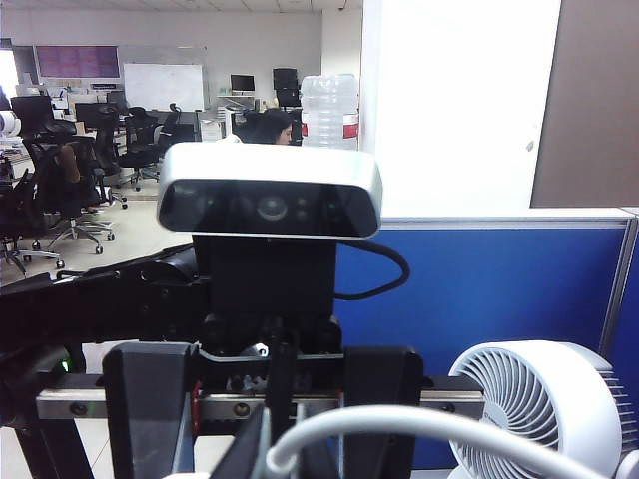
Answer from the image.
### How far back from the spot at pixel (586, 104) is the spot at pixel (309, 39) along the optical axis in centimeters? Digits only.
326.7

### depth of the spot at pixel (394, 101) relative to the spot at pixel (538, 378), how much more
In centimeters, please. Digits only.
119.4

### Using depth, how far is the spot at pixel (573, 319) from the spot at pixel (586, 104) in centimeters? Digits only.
127.4

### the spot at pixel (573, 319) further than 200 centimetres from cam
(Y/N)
N

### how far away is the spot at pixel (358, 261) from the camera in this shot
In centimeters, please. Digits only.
66.5

